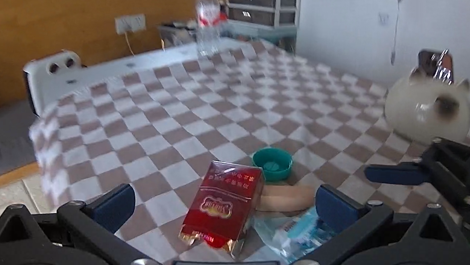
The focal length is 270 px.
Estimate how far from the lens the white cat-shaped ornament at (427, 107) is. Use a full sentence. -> The camera sees the white cat-shaped ornament at (427, 107) at a depth of 34.6 centimetres.
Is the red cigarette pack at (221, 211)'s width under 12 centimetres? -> yes
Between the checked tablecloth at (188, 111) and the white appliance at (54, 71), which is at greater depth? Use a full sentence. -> Between the checked tablecloth at (188, 111) and the white appliance at (54, 71), the more distant from the lens is the white appliance.
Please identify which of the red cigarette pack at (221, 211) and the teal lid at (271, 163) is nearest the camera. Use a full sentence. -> Depth-wise, of the red cigarette pack at (221, 211) and the teal lid at (271, 163), the nearer is the red cigarette pack.
